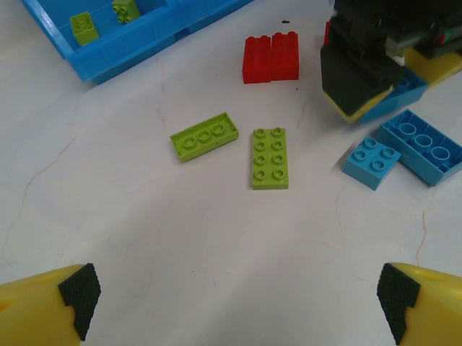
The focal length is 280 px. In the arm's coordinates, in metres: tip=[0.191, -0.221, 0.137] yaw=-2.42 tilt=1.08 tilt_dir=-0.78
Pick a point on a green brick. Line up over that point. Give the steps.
Green brick: pixel (217, 131)
Going straight down, the gripper lands at: (261, 328)
Error right in the image ≈ -0.032 m
Error up in the image ≈ 0.176 m
Image right, in the arm's axes = (cos(yaw), sin(yaw)) = (cos(-2.42), sin(-2.42)) = (-0.751, -0.661)
Image up, in the arm's axes = (-sin(yaw), cos(yaw)) = (0.661, -0.751)
Move = error right × image right + error up × image up = -0.032 × (-0.751, -0.661) + 0.176 × (0.661, -0.751) = (0.140, -0.111) m
Target = tip + move = (0.191, -0.221) + (0.140, -0.111) = (0.331, -0.332) m
Length of the move = √(0.140² + (-0.111)²) = 0.179 m
Lined up to begin with (within 0.02 m)? 0.179 ≥ 0.02, so no
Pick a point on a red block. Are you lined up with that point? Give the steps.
Red block: pixel (284, 47)
Going straight down, the gripper lands at: (261, 328)
Error right in the image ≈ 0.048 m
Error up in the image ≈ 0.287 m
Image right, in the arm's axes = (cos(yaw), sin(yaw)) = (cos(-2.42), sin(-2.42)) = (-0.751, -0.661)
Image up, in the arm's axes = (-sin(yaw), cos(yaw)) = (0.661, -0.751)
Move = error right × image right + error up × image up = 0.048 × (-0.751, -0.661) + 0.287 × (0.661, -0.751) = (0.154, -0.247) m
Target = tip + move = (0.191, -0.221) + (0.154, -0.247) = (0.345, -0.468) m
Length of the move = √(0.154² + (-0.247)²) = 0.291 m
Lined up (within 0.02 m)? 0.291 ≥ 0.02, so no
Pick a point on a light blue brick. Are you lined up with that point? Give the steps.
Light blue brick: pixel (371, 161)
Going straight down, the gripper lands at: (261, 328)
Error right in the image ≈ 0.098 m
Error up in the image ≈ 0.115 m
Image right, in the arm's axes = (cos(yaw), sin(yaw)) = (cos(-2.42), sin(-2.42)) = (-0.751, -0.661)
Image up, in the arm's axes = (-sin(yaw), cos(yaw)) = (0.661, -0.751)
Move = error right × image right + error up × image up = 0.098 × (-0.751, -0.661) + 0.115 × (0.661, -0.751) = (0.002, -0.151) m
Target = tip + move = (0.191, -0.221) + (0.002, -0.151) = (0.193, -0.372) m
Length of the move = √(0.002² + (-0.151)²) = 0.151 m
Lined up (within 0.02 m)? 0.151 ≥ 0.02, so no
